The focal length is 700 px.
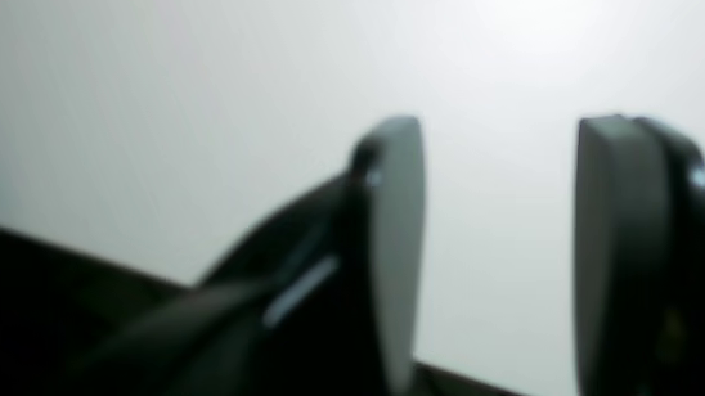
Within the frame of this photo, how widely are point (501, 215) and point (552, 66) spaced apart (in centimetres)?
5.7

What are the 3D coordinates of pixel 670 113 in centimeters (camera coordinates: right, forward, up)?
(10.9, 22.6, 2.9)

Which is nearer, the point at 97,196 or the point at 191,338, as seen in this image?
the point at 191,338

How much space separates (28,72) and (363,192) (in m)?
0.179

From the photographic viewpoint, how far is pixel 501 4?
0.239 meters

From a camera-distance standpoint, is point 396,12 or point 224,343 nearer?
point 224,343

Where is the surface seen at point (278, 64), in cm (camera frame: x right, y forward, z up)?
(-2.2, 23.6, 4.3)

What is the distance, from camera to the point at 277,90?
0.234 meters

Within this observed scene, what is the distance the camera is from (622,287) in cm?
9.0

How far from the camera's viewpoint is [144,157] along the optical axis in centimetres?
22.9

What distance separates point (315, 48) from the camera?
23.7cm

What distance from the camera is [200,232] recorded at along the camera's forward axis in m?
0.222

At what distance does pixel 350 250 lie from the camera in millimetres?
89

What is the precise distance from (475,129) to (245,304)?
0.162 m

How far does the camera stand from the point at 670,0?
0.778ft

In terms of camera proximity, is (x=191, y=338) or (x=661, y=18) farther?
(x=661, y=18)

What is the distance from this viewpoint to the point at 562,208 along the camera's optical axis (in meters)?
0.219

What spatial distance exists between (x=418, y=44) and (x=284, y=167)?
0.060m

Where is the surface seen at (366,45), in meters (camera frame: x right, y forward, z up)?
(0.006, 0.237, 0.050)

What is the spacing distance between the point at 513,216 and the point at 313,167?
6.5cm

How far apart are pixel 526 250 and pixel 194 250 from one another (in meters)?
0.099
